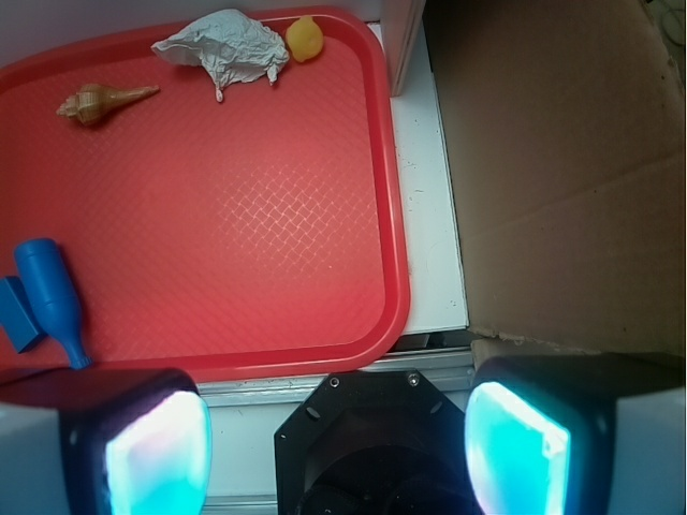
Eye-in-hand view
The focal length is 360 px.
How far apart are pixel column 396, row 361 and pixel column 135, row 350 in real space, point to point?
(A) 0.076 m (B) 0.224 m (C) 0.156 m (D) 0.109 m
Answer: (B)
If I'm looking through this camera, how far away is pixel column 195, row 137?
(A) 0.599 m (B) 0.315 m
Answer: (B)
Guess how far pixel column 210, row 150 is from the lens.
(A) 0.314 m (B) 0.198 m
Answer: (A)
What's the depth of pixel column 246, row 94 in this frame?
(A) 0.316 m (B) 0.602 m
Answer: (A)
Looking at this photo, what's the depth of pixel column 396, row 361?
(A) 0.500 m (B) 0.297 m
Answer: (B)
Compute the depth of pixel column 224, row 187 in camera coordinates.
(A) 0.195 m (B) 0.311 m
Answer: (B)
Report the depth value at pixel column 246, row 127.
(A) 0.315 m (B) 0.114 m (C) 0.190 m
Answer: (A)
